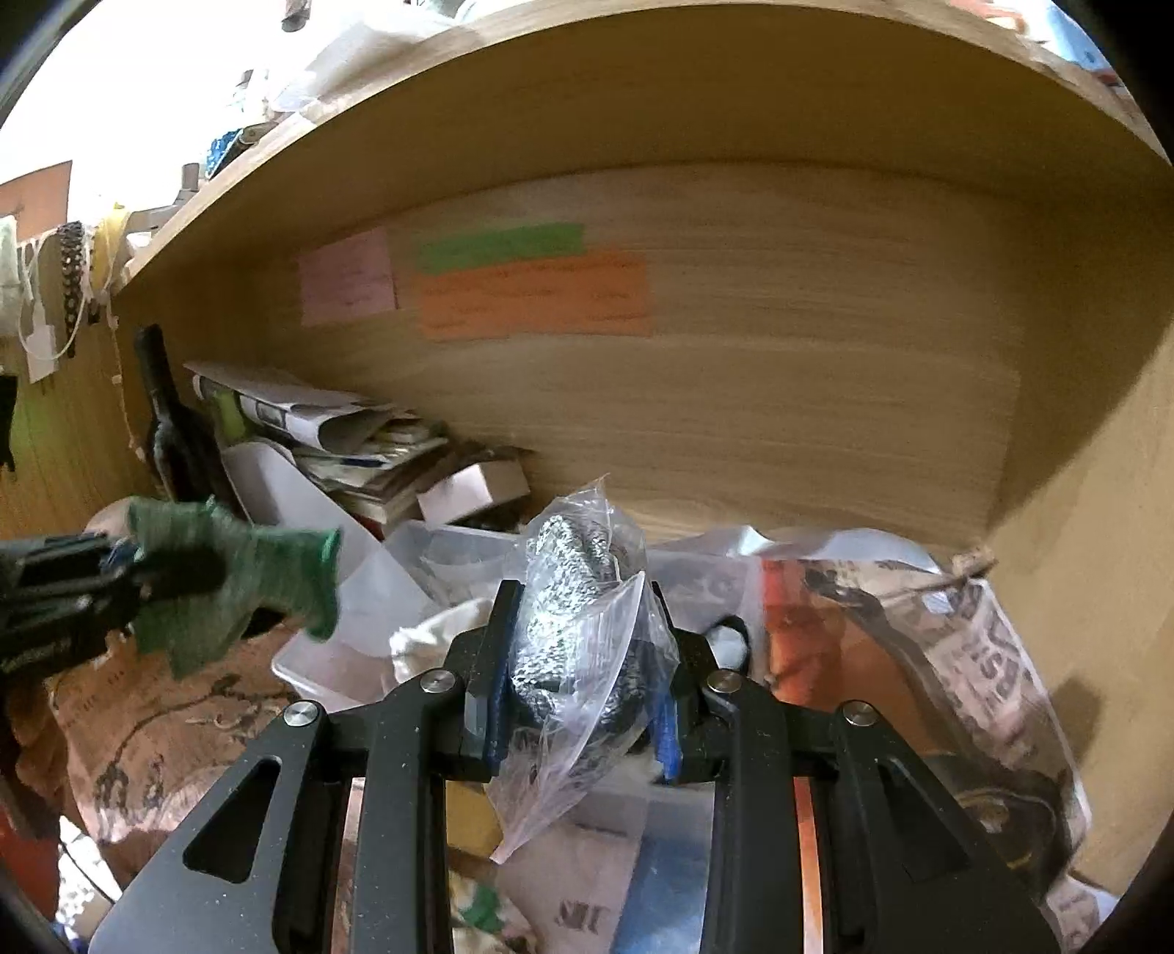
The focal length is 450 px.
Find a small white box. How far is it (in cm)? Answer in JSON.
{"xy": [470, 489], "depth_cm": 35.5}
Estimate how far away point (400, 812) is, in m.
0.047
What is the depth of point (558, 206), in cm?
29.8
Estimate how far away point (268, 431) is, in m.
0.335
